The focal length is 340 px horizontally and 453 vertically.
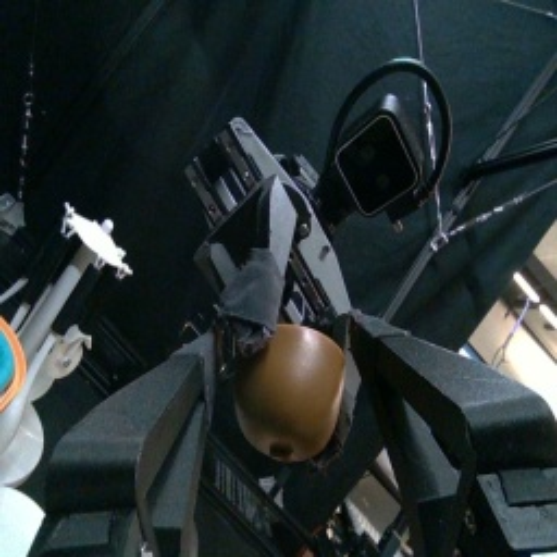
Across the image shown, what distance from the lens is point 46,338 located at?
34.7cm

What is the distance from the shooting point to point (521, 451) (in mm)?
72

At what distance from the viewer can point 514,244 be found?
41.04 inches

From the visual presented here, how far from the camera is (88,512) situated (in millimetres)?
69

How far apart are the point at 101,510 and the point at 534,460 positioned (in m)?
0.091

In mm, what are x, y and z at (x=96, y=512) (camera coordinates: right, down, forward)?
(-37, 36, 69)

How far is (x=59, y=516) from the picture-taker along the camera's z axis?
69 millimetres

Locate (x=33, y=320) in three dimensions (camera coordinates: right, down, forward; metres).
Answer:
(-0.254, 0.031, 0.349)

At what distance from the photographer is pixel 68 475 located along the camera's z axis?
0.069m

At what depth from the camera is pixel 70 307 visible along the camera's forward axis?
359mm

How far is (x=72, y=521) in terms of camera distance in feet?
0.225

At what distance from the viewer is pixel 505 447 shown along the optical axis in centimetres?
7.1

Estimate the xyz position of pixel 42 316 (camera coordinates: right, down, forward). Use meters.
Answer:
(-0.247, 0.028, 0.351)
